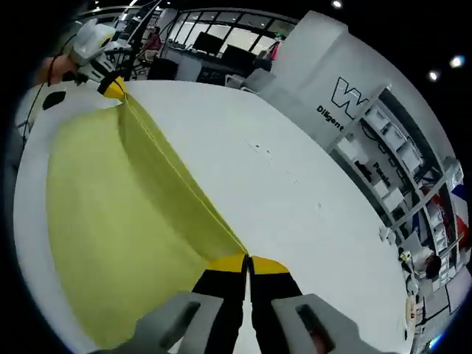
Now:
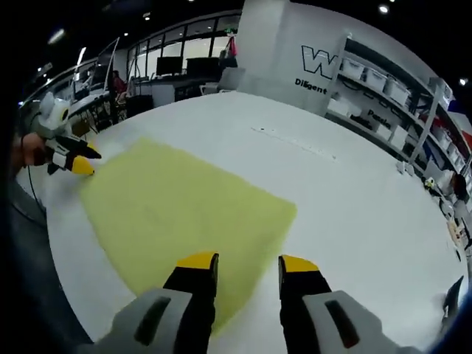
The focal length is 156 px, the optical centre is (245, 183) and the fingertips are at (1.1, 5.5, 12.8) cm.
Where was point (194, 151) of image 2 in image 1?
[175, 139]
